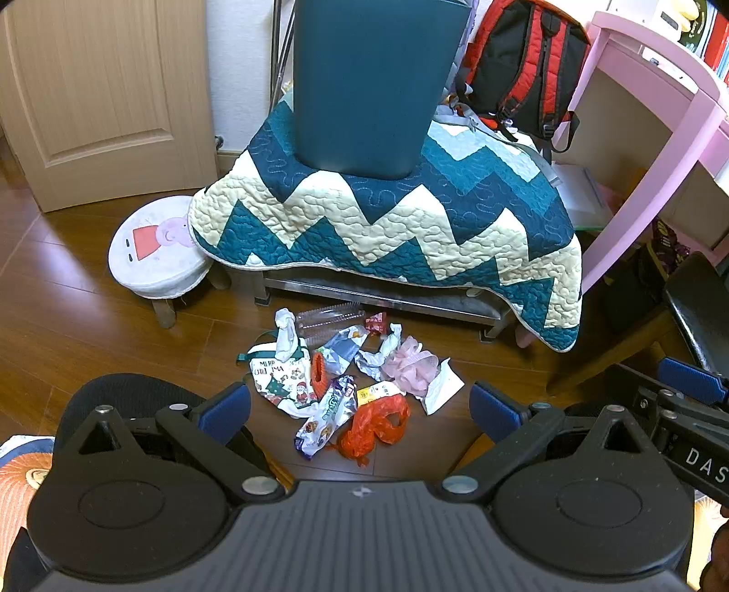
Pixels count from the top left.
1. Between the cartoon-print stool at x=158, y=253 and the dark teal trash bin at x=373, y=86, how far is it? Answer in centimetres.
They're about 53.7 centimetres apart.
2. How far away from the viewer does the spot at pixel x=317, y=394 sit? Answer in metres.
The camera is 0.670 metres from the spot at pixel x=317, y=394.
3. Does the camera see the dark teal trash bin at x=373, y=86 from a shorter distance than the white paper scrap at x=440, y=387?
Yes.
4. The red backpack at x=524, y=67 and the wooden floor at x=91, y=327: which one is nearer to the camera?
The red backpack, by the look of it.
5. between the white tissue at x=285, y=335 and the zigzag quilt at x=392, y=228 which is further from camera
The white tissue is the farther one.
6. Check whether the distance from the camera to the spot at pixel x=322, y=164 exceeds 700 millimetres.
No.
